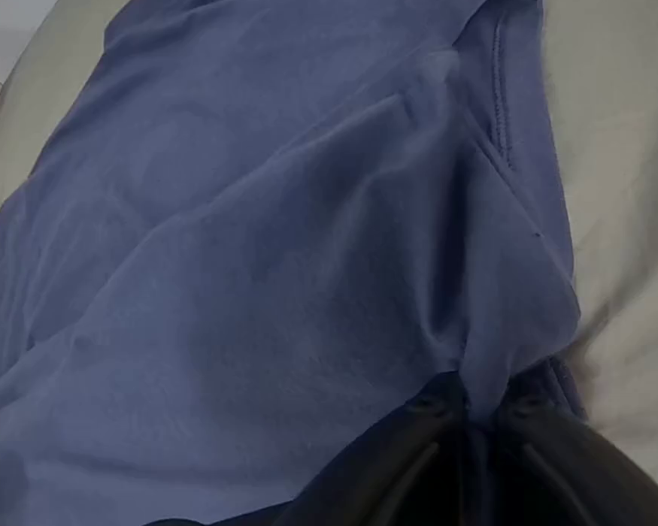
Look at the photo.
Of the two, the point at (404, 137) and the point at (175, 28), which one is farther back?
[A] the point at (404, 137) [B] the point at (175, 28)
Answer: [B]
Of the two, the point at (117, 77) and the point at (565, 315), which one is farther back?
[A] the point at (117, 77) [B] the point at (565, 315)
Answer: [A]
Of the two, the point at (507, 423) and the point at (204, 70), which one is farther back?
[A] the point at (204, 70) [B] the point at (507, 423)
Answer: [A]
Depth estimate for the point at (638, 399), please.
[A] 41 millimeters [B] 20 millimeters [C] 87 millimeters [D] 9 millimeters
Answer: [C]
